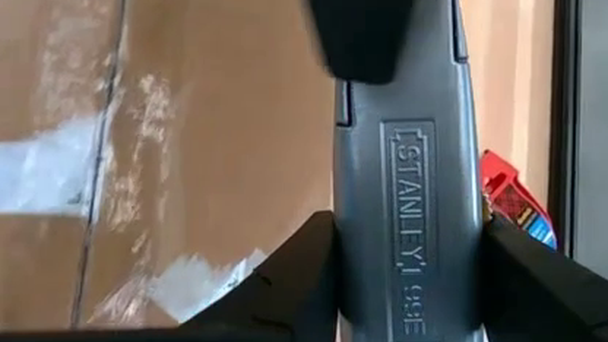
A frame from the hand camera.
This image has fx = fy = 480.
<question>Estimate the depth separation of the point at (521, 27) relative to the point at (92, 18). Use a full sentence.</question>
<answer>Compared with the point at (92, 18), the point at (521, 27) is farther from the lens by 256 mm.</answer>
